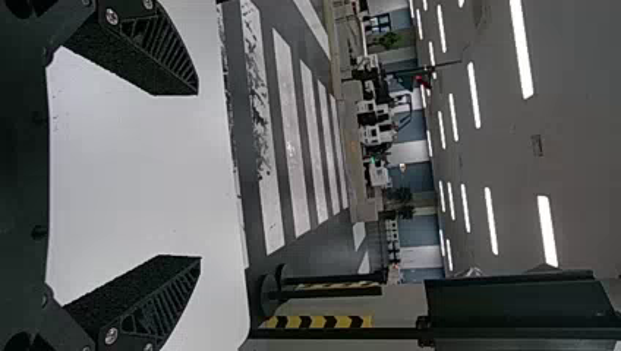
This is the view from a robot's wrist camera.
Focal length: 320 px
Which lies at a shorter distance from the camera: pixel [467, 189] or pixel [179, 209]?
Pixel [179, 209]
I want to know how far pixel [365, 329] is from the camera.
1.50 metres
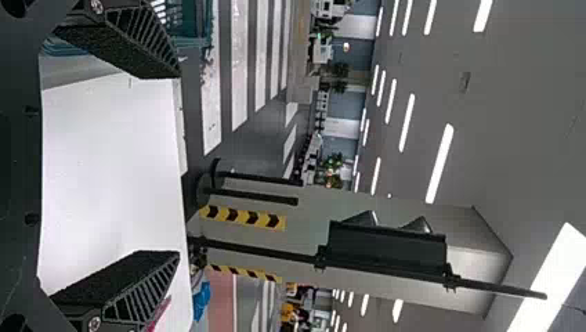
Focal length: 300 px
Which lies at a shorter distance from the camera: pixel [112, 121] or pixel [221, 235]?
Pixel [112, 121]
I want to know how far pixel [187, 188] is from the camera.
2.49 metres
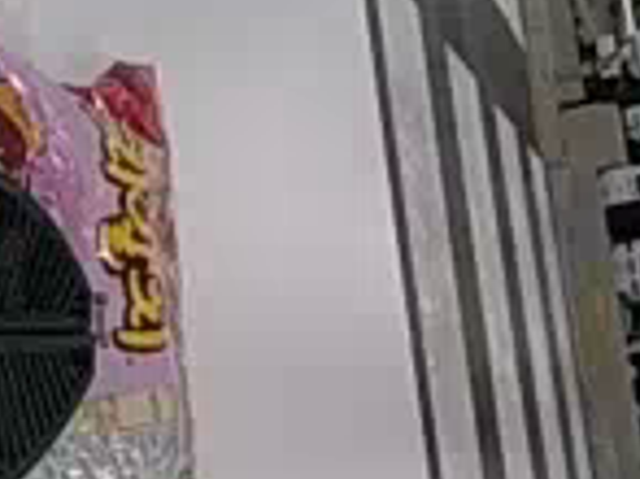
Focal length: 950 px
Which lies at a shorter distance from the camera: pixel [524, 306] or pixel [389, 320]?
Pixel [389, 320]
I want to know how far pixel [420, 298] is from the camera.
3.29 metres
